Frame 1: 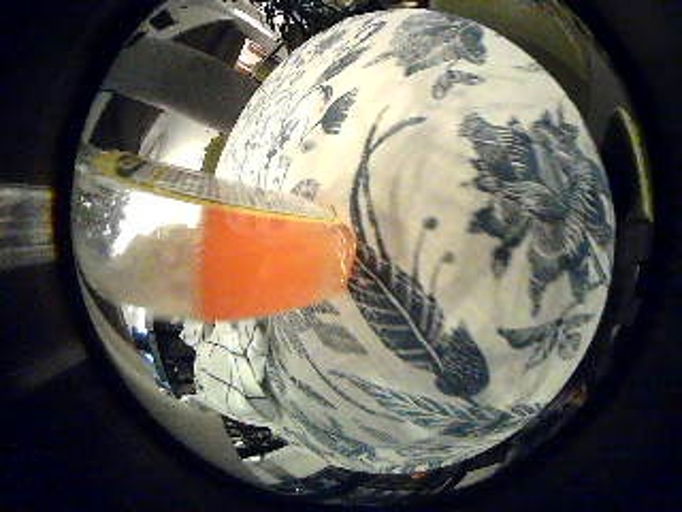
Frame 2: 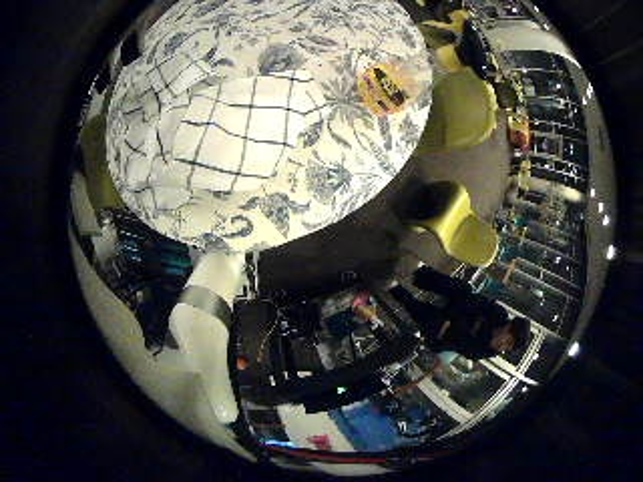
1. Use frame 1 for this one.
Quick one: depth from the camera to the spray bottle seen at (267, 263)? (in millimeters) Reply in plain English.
Estimated at 36 mm.
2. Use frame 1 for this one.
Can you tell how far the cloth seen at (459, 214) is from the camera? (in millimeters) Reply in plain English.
I'd say 54 mm.
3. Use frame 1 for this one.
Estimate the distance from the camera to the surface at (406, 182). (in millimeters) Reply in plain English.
That's 67 mm.
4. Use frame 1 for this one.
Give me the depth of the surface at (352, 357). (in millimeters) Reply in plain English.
Roughly 64 mm.
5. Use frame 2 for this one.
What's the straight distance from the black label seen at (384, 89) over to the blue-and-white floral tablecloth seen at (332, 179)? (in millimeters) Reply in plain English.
~185 mm
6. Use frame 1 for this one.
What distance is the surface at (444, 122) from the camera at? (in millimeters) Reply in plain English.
The depth is 61 mm.
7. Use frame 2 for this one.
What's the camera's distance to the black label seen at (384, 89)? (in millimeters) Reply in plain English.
Estimated at 210 mm.
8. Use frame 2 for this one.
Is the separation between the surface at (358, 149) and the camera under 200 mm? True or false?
false
